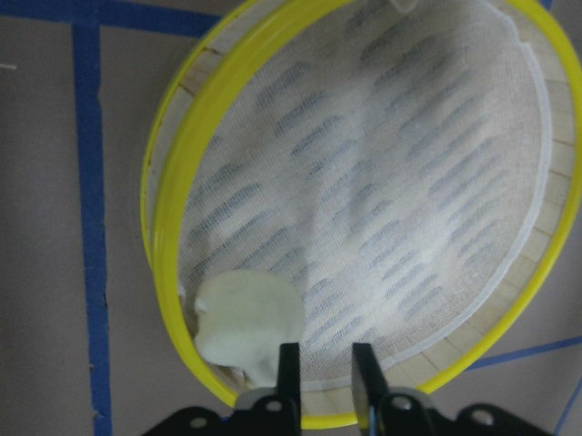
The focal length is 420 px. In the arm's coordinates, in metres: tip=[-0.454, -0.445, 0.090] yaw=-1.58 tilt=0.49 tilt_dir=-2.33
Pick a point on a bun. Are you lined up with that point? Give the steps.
Bun: pixel (246, 324)
Spot straight below the gripper: (276, 292)
Offset right in the image ≈ -0.019 m
Offset up in the image ≈ -0.006 m
Image right, in the arm's axes = (cos(yaw), sin(yaw)) = (cos(-1.58), sin(-1.58)) = (-0.009, -1.000)
Image up, in the arm's axes = (-sin(yaw), cos(yaw)) = (1.000, -0.009)
Move = offset right · image right + offset up · image up = -0.019 · (-0.009, -1.000) + (-0.006) · (1.000, -0.009) = (-0.006, 0.019) m
Goal = tip + move = (-0.454, -0.445) + (-0.006, 0.019) = (-0.460, -0.426) m
Length of the move = √((-0.006)² + 0.019²) = 0.01992 m
Lined up (within 0.02 m)? 0.01992 < 0.02, so yes
